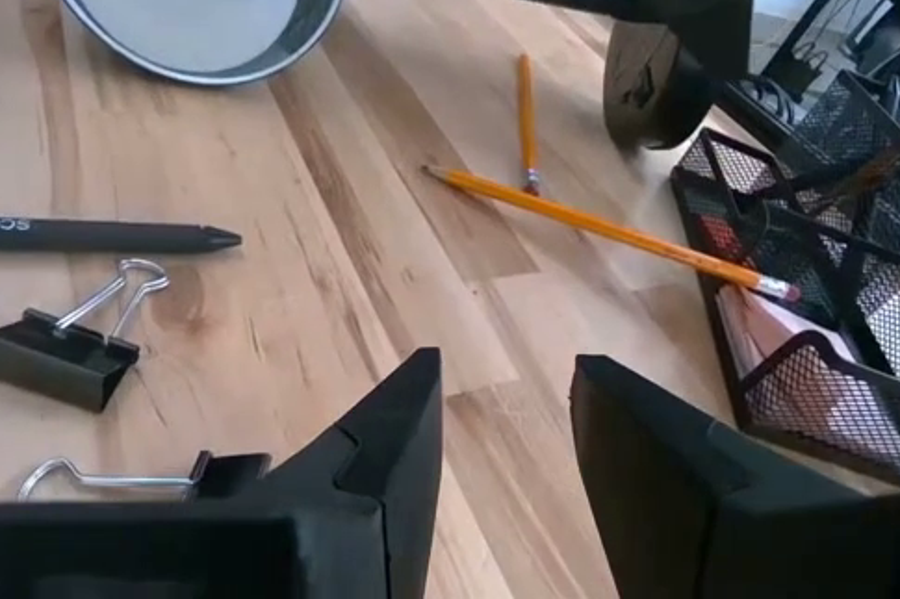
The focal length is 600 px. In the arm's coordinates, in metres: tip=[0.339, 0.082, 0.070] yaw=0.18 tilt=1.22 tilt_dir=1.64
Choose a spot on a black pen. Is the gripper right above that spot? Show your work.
Black pen: pixel (38, 229)
Going straight down, the gripper lands at: (401, 556)
Gap right in the image: about -0.127 m
Gap up in the image: about 0.077 m
Image right, in the arm's axes = (cos(yaw), sin(yaw)) = (cos(0.18), sin(0.18)) = (0.984, 0.179)
Image up, in the arm's axes = (-sin(yaw), cos(yaw)) = (-0.179, 0.984)
Move = gap right * image right + gap up * image up = -0.127 * (0.984, 0.179) + 0.077 * (-0.179, 0.984) = (-0.139, 0.053) m
Goal = tip + move = (0.339, 0.082) + (-0.139, 0.053) = (0.200, 0.135) m
Length of the move = sqrt((-0.139)^2 + 0.053^2) = 0.149 m
Lined up (within 0.02 m)? 0.149 >= 0.02, so no
